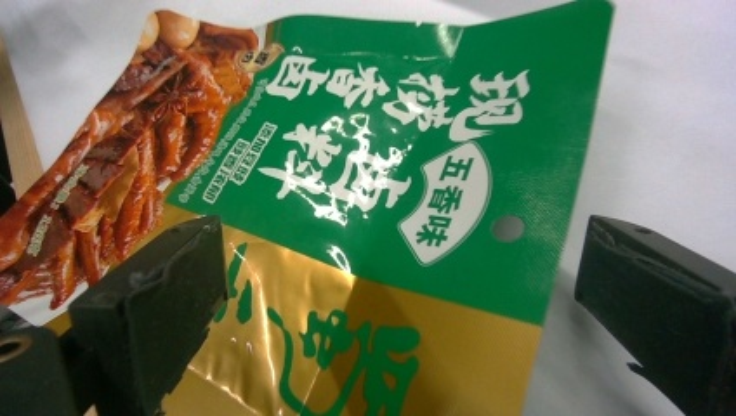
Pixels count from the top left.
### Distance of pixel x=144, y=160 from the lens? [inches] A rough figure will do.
6 in, roughly.

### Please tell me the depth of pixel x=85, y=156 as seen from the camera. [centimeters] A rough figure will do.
It's 17 cm away.

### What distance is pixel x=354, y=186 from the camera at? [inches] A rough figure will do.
5 in, roughly.

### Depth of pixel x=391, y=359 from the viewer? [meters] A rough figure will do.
Approximately 0.09 m.

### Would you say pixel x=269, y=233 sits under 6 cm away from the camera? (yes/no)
no

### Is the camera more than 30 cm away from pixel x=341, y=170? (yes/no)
no

